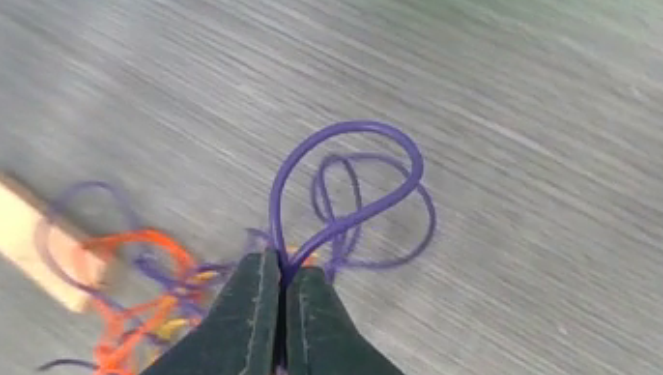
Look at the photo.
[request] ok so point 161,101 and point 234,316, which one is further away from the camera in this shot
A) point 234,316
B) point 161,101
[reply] B
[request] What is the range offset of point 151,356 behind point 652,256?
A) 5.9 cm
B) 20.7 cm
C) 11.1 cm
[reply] A
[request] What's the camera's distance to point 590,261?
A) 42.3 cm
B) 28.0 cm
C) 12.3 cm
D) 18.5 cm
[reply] B
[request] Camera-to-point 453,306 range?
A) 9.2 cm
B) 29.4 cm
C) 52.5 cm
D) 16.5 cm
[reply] B
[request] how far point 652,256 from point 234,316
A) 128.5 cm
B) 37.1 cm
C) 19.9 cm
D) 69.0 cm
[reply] C
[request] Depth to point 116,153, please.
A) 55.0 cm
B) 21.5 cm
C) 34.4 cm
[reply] C
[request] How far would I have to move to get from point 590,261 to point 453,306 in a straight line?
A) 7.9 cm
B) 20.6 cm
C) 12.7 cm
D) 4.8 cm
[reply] D
